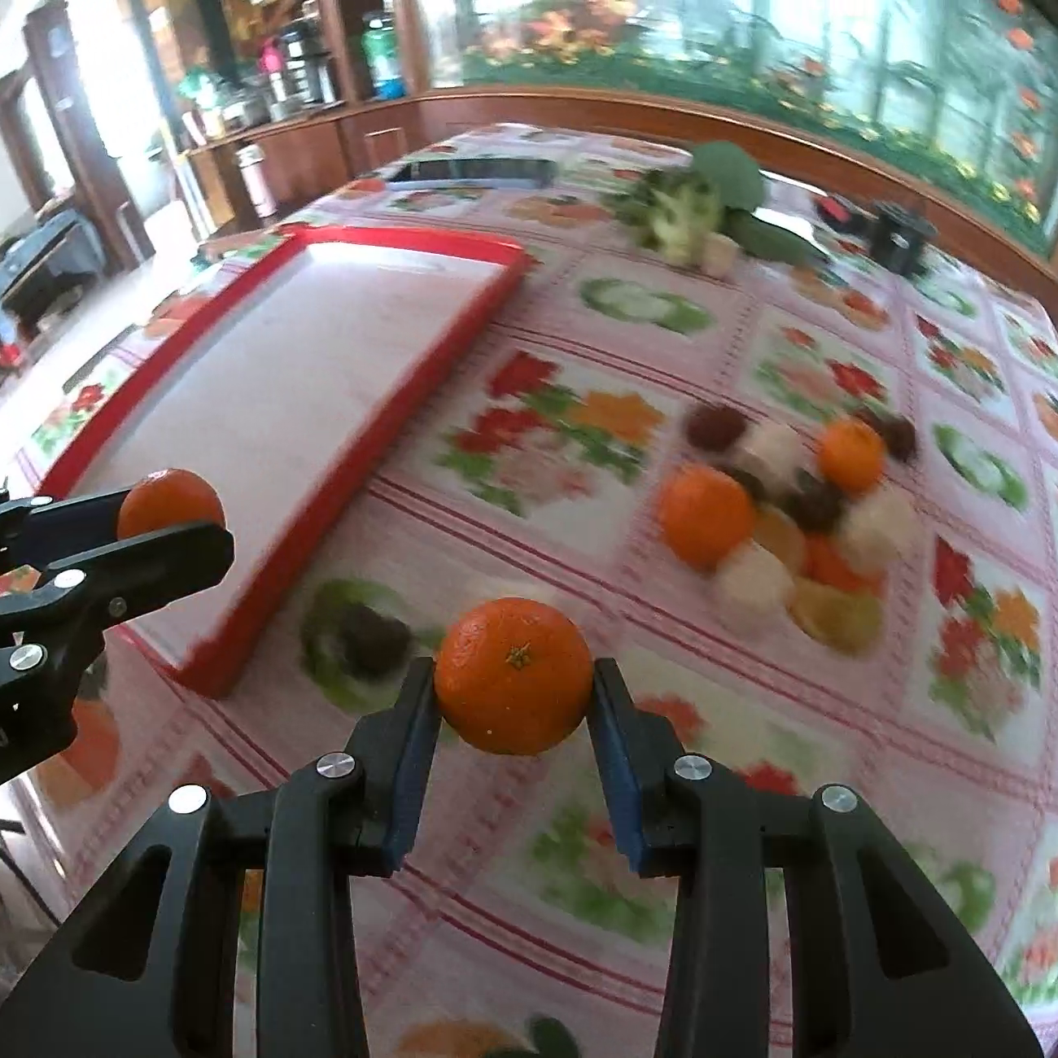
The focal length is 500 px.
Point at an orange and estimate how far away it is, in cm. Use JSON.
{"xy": [513, 666], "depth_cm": 9.9}
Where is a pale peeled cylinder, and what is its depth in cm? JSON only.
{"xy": [879, 531], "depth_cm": 15.3}
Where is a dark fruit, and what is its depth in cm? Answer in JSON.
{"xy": [378, 644], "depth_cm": 17.7}
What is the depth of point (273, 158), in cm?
112.9
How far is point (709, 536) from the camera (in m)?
0.17
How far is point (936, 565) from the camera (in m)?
0.17
